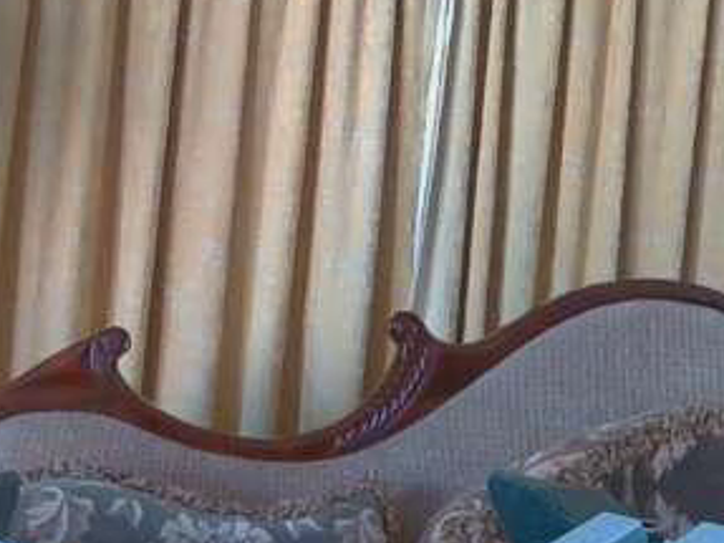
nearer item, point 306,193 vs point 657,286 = point 657,286
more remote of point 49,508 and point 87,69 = point 87,69
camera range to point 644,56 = 265 centimeters
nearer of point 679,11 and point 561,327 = point 561,327
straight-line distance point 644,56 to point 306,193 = 94 centimeters
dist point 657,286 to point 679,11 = 95 centimeters
